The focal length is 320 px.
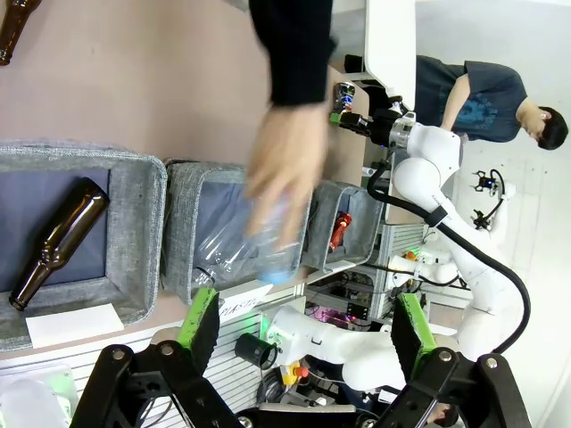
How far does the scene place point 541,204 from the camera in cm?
208.7

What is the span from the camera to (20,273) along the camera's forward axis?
1.010 ft

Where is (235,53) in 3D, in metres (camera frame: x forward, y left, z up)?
(0.506, 0.101, 0.315)

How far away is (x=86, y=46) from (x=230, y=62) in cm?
26.6

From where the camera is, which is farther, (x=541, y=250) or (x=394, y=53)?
(x=541, y=250)

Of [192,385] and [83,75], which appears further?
[83,75]

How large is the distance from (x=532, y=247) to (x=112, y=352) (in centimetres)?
291.1

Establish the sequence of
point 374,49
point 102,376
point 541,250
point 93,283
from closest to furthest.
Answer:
point 102,376, point 93,283, point 374,49, point 541,250

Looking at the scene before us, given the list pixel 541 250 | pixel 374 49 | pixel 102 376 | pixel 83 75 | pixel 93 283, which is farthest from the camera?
pixel 541 250

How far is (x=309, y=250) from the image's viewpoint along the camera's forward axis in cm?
72.5

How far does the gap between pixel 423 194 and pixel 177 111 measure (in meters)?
0.460

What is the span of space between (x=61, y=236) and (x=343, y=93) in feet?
2.294

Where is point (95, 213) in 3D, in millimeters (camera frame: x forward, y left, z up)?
(353, 246, 22)

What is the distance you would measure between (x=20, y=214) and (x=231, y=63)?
41.1 centimetres

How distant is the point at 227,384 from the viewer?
2.649 ft

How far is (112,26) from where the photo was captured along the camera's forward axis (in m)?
0.315

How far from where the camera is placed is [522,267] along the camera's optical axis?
2.211 metres

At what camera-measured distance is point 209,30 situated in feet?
1.471

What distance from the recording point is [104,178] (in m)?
0.375

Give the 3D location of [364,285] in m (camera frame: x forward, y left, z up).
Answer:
(1.870, -0.433, -0.329)

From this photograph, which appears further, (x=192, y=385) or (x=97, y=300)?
(x=97, y=300)

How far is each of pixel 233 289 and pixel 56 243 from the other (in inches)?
11.81

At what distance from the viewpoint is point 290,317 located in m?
0.881
